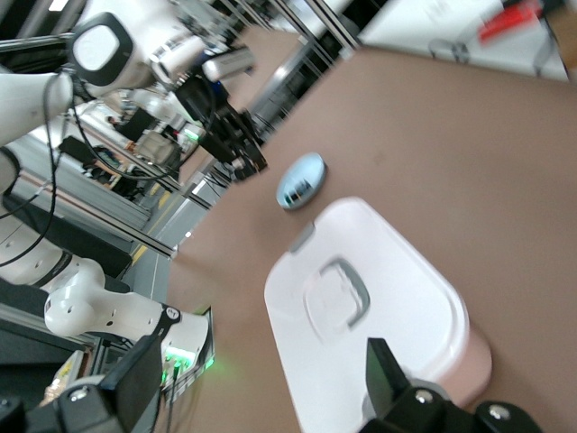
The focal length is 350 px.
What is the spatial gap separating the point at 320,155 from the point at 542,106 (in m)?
0.58

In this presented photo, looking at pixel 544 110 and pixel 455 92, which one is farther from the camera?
pixel 455 92

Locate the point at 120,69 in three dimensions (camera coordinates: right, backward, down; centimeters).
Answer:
(-23.9, -48.5, -20.9)

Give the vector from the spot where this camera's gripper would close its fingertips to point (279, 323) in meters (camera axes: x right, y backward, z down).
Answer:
(-0.008, -0.388, 0.107)

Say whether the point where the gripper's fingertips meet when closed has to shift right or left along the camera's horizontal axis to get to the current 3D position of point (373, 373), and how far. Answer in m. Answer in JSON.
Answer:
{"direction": "right", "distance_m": 0.043}

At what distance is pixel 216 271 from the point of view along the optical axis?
45.36 inches

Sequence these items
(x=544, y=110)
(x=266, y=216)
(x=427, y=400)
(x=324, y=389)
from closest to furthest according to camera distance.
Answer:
(x=427, y=400)
(x=324, y=389)
(x=544, y=110)
(x=266, y=216)

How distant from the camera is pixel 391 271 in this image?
43.9cm

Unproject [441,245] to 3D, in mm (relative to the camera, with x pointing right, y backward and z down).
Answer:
(252, -582, 47)

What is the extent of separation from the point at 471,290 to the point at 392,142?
434 mm

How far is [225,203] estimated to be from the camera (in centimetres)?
142.2

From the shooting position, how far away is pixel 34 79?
0.53 metres

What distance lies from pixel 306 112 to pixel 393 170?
0.64m

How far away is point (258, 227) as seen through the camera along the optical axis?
3.610ft

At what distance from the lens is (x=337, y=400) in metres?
0.41

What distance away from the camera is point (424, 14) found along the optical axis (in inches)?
41.21

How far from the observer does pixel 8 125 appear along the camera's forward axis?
51.1 cm

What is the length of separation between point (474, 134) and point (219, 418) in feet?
2.58

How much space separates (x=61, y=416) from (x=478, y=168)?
0.66 m

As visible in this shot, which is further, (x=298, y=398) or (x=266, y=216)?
(x=266, y=216)

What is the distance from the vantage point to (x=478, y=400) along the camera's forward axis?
0.42 meters

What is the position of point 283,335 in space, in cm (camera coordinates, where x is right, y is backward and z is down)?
(-1.1, -52.7, 17.7)

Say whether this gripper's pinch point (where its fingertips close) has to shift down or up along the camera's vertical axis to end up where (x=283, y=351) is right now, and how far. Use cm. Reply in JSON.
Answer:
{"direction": "down", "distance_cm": 13.5}

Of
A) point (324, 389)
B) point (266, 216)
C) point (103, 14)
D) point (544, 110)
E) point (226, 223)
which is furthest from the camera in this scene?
point (226, 223)

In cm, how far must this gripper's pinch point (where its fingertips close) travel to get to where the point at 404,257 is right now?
31.4

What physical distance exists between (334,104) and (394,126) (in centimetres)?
36.6

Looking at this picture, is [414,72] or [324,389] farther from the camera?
[414,72]
